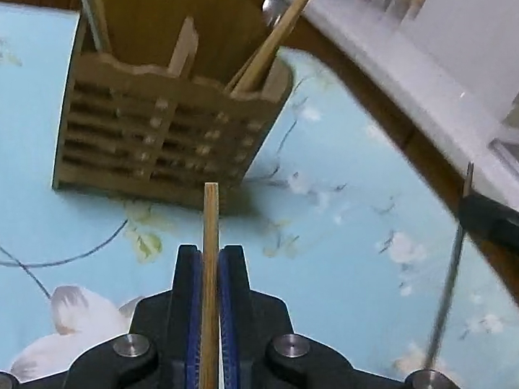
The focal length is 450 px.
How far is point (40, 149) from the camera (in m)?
0.35
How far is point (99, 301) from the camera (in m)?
0.26
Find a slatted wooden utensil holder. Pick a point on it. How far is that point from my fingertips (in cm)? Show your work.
Where the fingertips would meet: at (210, 260), depth ≈ 13.1 cm
Slatted wooden utensil holder: at (150, 132), depth ≈ 28.8 cm
Forward = object depth - fingertip depth = 28.8 - 13.1 = 15.7 cm
Right of the fingertips ≈ -3.9 cm
Down from the fingertips ≈ -4.2 cm
Straight-line distance = √(forward² + right² + down²) = √(15.7² + (-3.9)² + (-4.2)²) = 16.7 cm
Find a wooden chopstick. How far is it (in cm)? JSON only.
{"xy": [250, 77], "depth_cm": 30.0}
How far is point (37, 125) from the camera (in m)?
0.37
